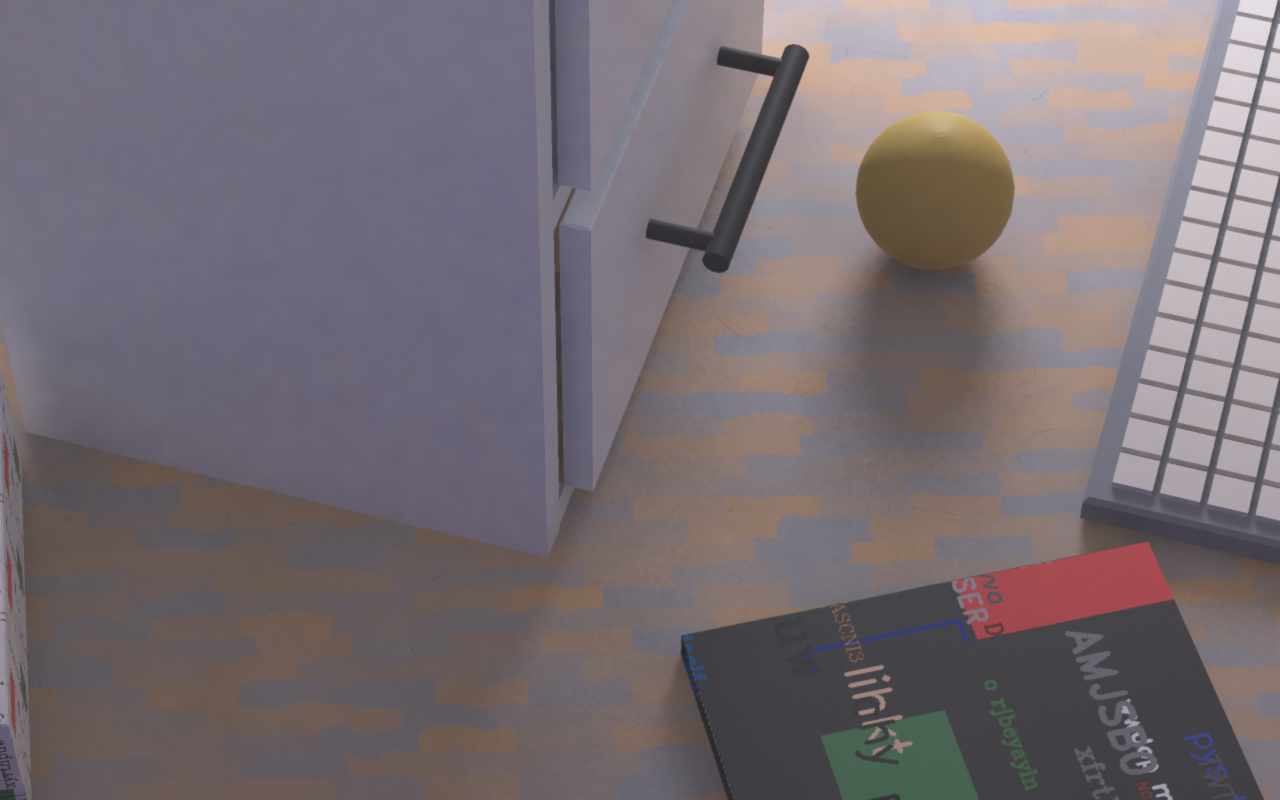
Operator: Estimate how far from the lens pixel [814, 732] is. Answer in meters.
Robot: Its depth is about 1.21 metres.
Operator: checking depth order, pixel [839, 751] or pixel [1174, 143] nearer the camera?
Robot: It's pixel [839, 751].
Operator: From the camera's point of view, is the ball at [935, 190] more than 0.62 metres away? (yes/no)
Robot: yes
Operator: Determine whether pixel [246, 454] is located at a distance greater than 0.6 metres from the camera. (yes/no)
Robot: yes
